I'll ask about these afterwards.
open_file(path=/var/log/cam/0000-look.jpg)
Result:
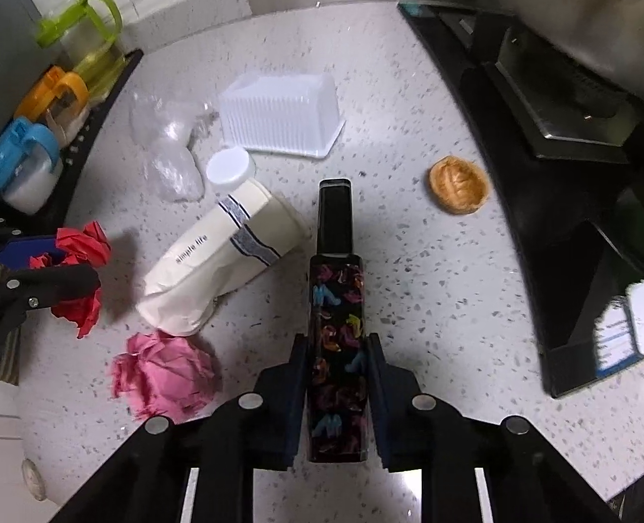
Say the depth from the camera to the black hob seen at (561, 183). From the look of it, the black hob seen at (561, 183) is 159mm from the camera.
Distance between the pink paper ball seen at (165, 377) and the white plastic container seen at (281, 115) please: Taking depth into account, the pink paper ball seen at (165, 377) and the white plastic container seen at (281, 115) are 154mm apart.
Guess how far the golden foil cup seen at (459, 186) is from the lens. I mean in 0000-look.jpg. Seen from the camera, the golden foil cup seen at (459, 186) lies at a depth of 167mm.
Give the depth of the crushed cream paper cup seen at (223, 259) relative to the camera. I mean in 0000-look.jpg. The camera is separated from the crushed cream paper cup seen at (223, 259) by 118mm.
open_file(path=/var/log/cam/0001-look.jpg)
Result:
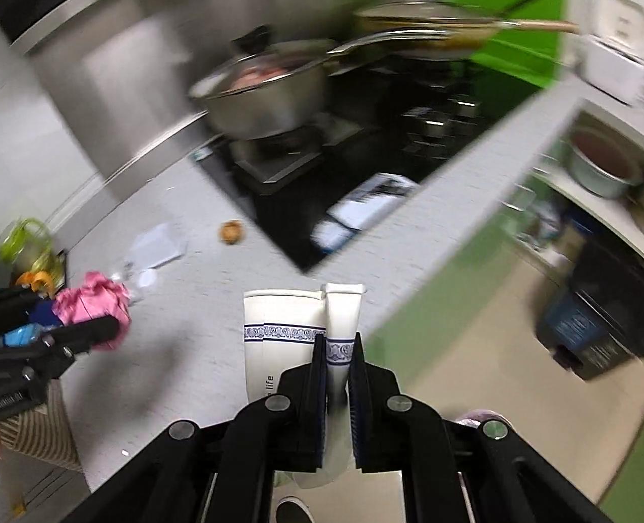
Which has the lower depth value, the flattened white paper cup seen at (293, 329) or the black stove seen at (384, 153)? Of the flattened white paper cup seen at (293, 329) and the black stove seen at (384, 153), the camera is closer to the flattened white paper cup.
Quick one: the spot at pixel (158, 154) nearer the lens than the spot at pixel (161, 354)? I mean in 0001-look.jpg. no
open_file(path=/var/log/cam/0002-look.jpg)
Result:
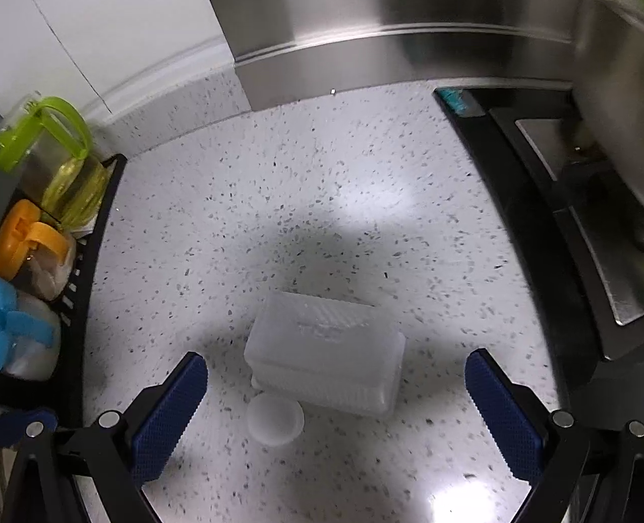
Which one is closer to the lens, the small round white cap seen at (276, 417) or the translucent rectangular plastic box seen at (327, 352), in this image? Looking at the small round white cap seen at (276, 417) and the translucent rectangular plastic box seen at (327, 352), the camera sits closer to the translucent rectangular plastic box.
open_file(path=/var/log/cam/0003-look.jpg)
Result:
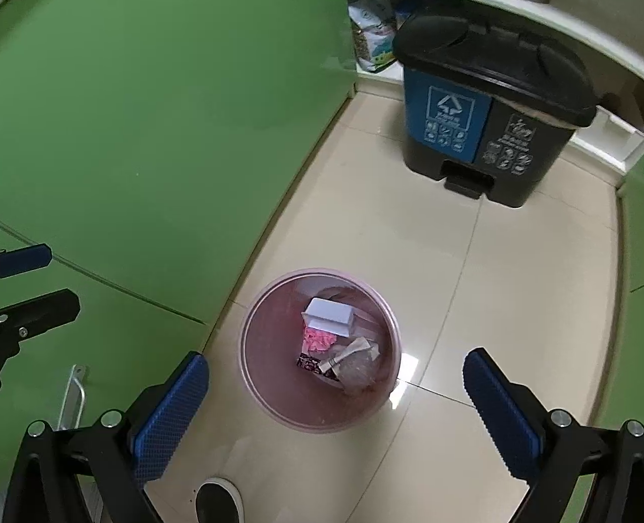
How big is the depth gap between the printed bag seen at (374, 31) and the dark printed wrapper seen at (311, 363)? The extra depth of the printed bag seen at (374, 31) over the dark printed wrapper seen at (311, 363) is 172mm.
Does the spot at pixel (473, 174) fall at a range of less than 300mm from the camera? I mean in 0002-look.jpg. yes
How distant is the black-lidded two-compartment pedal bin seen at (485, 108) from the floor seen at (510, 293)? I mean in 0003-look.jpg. The 3D distance between the floor seen at (510, 293) and the black-lidded two-compartment pedal bin seen at (485, 108) comes to 414mm.
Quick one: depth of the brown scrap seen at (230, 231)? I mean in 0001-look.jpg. The range from the camera to the brown scrap seen at (230, 231) is 404mm.
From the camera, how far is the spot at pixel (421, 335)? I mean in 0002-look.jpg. The camera sees the spot at pixel (421, 335) at a depth of 170mm.
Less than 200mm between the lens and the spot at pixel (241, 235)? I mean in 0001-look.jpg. no
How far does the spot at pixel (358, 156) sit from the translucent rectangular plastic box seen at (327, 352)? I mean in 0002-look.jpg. Taking depth into account, the translucent rectangular plastic box seen at (327, 352) and the spot at pixel (358, 156) are 165mm apart.
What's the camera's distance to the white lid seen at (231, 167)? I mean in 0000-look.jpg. Measured from the camera, the white lid seen at (231, 167) is 189mm away.
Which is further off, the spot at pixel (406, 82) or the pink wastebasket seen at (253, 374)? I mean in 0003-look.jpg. Given the spot at pixel (406, 82) and the pink wastebasket seen at (253, 374), the farther one from the lens is the spot at pixel (406, 82).
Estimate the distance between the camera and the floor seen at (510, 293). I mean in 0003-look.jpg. In camera coordinates, the floor seen at (510, 293) has a depth of 620mm.
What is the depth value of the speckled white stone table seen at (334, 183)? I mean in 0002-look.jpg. The photo places the speckled white stone table seen at (334, 183) at a depth of 230mm.
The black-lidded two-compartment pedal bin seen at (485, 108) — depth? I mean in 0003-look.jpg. The distance between the lens and the black-lidded two-compartment pedal bin seen at (485, 108) is 468mm.
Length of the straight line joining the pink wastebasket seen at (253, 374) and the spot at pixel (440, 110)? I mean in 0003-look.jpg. A straight line from the pink wastebasket seen at (253, 374) to the spot at pixel (440, 110) would be 582mm long.
